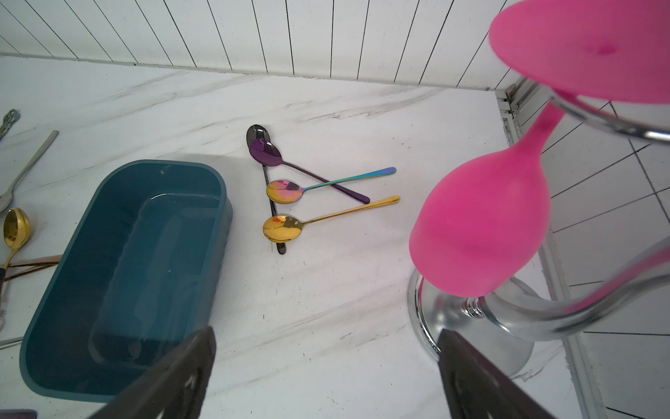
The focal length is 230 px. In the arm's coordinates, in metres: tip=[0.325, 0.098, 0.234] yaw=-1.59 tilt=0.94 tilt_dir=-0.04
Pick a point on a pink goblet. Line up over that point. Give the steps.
Pink goblet: pixel (478, 218)
Where the gripper would land: (322, 341)
Error right in the picture ≈ 0.095 m
Error up in the picture ≈ 0.065 m
Picture right, in the arm's axes = (cos(yaw), sin(yaw)) = (cos(-1.59), sin(-1.59)) = (-0.019, -1.000)
Picture up, in the arm's axes = (-sin(yaw), cos(yaw)) = (1.000, -0.019)
Move = error right · picture right + error up · picture up = 0.095 · (-0.019, -1.000) + 0.065 · (1.000, -0.019) = (0.063, -0.096) m
New position = tip + move = (0.325, 0.098) + (0.063, -0.096) = (0.388, 0.002) m
Length of the move = √(0.063² + (-0.096)²) = 0.115 m
Already lined up (within 0.02 m)? 0.115 ≥ 0.02, so no
